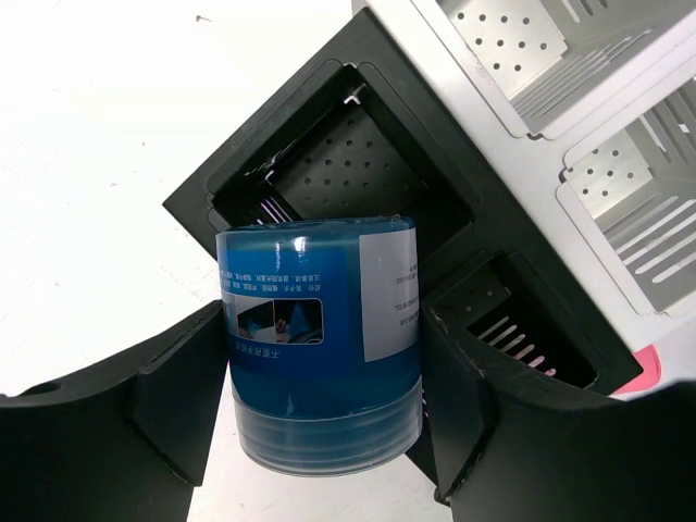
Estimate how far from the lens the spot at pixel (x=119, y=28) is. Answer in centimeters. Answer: 27.0 centimeters
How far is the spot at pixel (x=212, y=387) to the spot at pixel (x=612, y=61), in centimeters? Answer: 18.5 centimeters
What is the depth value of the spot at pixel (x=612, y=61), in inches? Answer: 6.4 inches
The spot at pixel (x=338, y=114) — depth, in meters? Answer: 0.261 meters
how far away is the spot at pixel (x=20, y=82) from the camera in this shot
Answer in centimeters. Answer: 28.1 centimeters
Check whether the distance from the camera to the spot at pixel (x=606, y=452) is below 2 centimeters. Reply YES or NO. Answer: NO
